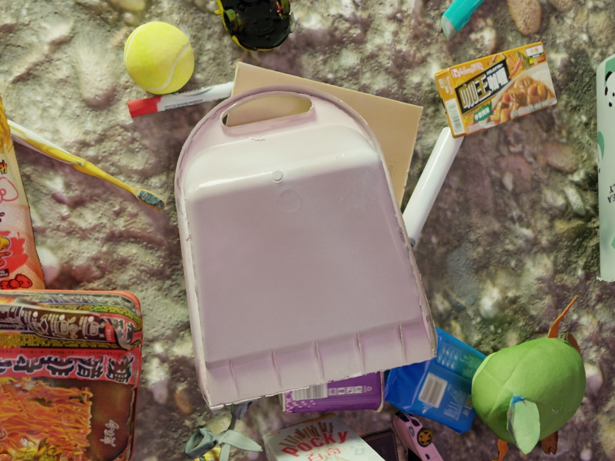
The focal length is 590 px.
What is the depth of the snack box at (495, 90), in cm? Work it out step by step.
Edges: (443, 104), (550, 73)
True size ≈ 12.5 cm
Size in pixels = √((550 - 443)² + (104 - 73)²) = 111 px
Depth = focal length · true size / size in pixels = 590 · 12.5 / 111 = 66.4 cm
